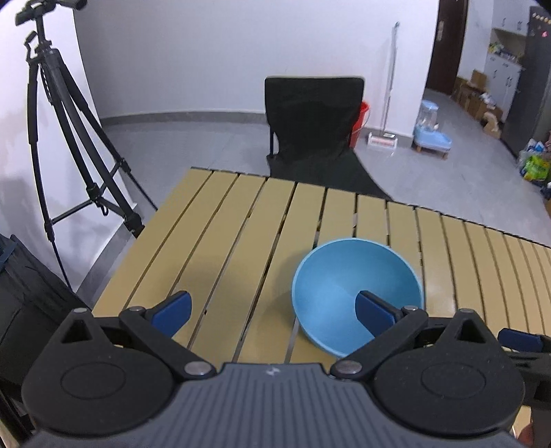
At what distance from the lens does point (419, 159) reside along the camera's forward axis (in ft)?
4.82

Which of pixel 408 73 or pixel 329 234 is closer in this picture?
pixel 329 234

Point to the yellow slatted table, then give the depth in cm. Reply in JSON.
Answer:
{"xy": [224, 241], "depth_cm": 39.3}

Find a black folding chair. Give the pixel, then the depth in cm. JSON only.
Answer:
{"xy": [310, 121], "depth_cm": 82.2}

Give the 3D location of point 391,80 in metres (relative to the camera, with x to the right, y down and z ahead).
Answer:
(0.696, -0.900, 1.234)

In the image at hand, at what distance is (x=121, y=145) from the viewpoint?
5.550 ft

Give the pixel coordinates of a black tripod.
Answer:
(62, 121)

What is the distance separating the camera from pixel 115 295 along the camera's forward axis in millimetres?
322

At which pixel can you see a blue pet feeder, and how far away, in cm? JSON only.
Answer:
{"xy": [430, 131], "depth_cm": 144.0}

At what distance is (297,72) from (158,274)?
1.52m

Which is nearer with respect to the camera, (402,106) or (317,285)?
(317,285)

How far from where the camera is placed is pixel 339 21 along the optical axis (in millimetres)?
1069

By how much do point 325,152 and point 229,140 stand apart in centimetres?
90.0

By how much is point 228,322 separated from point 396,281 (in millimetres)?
214

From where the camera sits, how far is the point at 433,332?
78mm

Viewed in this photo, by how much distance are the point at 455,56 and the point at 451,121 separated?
1.50 metres

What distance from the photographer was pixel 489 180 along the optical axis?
1377 mm

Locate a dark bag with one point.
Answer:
(24, 293)

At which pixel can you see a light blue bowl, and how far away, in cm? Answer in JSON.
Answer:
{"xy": [344, 276], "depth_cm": 32.0}

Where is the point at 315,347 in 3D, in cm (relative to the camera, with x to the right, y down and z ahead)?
(4.7, 13.8, 28.2)

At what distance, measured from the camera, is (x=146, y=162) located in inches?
58.99

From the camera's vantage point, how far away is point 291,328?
299mm
